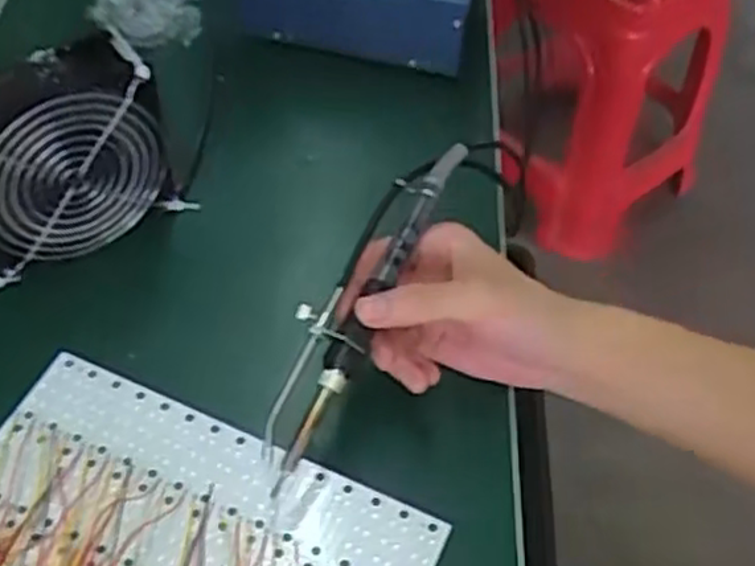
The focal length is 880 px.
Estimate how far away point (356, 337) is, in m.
0.446
